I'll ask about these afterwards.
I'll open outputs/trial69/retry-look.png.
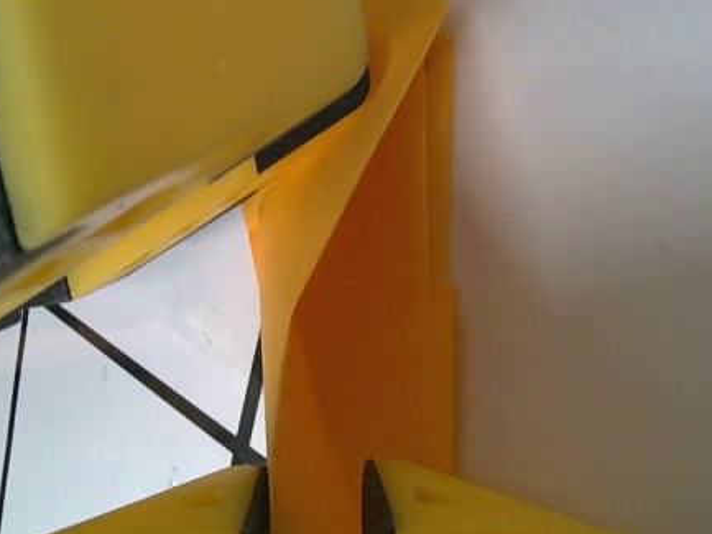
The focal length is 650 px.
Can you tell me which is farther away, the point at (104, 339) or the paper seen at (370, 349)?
The point at (104, 339).
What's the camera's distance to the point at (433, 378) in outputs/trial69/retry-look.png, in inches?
4 in, roughly.
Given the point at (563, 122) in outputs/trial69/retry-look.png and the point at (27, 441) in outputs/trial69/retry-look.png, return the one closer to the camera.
The point at (563, 122) in outputs/trial69/retry-look.png is nearer the lens.
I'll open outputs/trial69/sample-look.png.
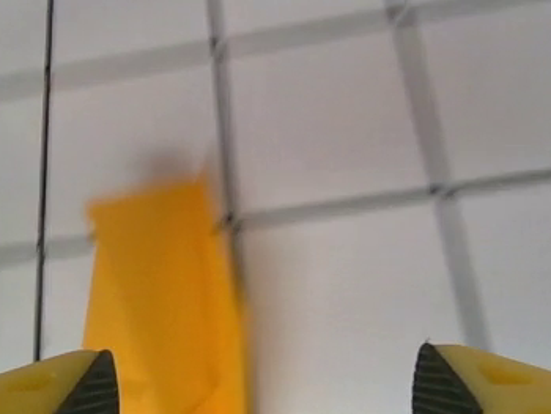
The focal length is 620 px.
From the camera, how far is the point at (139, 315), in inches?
I'd estimate 11 in.
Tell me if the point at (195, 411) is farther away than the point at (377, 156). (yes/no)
no
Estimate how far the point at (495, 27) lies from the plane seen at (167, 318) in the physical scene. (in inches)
I get 9 in.
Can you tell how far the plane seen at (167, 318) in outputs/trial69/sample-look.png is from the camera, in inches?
Somewhere near 11 in.
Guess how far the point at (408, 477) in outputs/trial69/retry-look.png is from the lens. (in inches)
Estimated at 3 in.
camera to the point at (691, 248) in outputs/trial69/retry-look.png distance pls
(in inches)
Estimated at 3 in.
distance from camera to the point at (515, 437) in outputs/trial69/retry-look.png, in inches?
Approximately 4 in.
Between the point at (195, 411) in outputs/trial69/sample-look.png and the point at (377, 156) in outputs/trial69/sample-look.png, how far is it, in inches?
Approximately 6 in.
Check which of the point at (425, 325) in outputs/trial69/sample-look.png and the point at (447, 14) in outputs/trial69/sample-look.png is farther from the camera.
It's the point at (447, 14) in outputs/trial69/sample-look.png.
